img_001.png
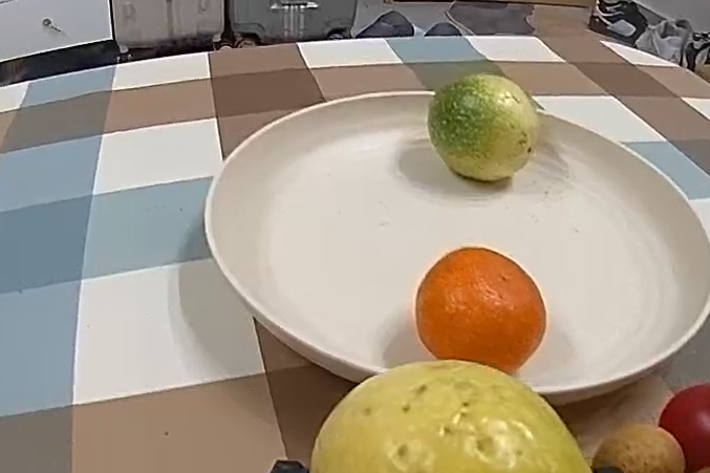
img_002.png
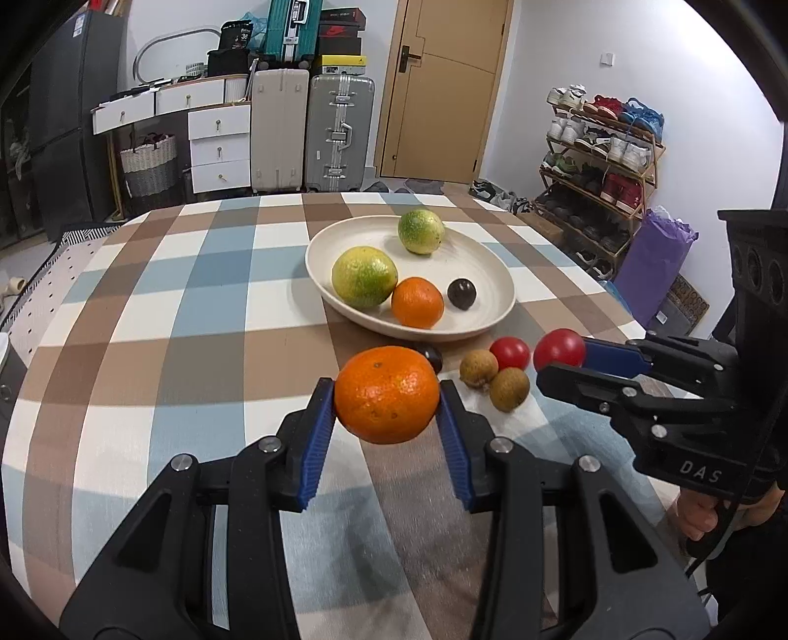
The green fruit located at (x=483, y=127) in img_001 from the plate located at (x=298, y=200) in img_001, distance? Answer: 3.4 inches
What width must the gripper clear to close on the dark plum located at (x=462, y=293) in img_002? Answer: 1.1 inches
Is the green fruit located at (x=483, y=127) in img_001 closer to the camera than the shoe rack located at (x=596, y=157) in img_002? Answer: Yes
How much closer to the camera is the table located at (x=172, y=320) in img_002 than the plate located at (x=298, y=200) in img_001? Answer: 2.4 inches
